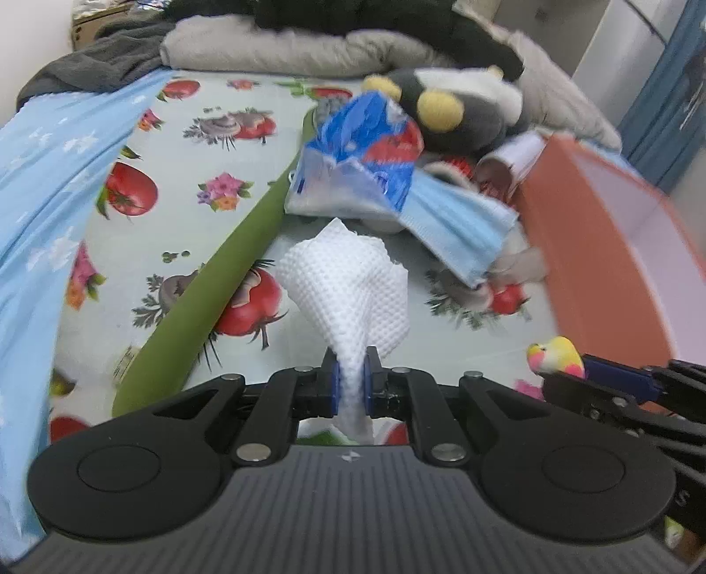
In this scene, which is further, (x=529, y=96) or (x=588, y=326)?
(x=529, y=96)

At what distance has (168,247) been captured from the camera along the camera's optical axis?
0.876 ft

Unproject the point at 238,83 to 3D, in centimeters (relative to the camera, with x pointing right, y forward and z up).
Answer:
(-18.6, 44.9, 31.6)

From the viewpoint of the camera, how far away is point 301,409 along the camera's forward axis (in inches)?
3.60

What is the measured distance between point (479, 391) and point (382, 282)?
9.7cm

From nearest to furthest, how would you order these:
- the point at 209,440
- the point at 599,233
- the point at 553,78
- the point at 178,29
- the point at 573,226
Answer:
the point at 209,440 → the point at 599,233 → the point at 573,226 → the point at 178,29 → the point at 553,78

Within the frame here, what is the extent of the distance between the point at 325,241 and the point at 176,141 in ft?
1.019

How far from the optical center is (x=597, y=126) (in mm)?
700

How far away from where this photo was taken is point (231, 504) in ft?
0.139

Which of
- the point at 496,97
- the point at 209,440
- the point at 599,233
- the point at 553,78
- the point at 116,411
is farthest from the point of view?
the point at 553,78

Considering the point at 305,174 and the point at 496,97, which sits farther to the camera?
the point at 496,97

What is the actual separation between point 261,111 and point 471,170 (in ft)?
0.994

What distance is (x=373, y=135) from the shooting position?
29.5 centimetres

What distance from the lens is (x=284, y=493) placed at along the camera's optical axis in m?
0.047

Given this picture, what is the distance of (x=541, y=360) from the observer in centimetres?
15.7

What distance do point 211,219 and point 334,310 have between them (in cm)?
21.3

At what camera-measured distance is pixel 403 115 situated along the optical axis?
0.314 m

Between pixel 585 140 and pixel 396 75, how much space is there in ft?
2.267

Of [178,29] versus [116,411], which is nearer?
[116,411]

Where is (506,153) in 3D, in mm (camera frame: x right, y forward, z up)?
(211, 395, 170)

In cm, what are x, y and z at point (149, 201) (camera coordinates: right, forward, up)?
(-20.6, 28.3, 7.8)

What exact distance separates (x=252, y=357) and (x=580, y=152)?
0.456m

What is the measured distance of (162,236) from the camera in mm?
271
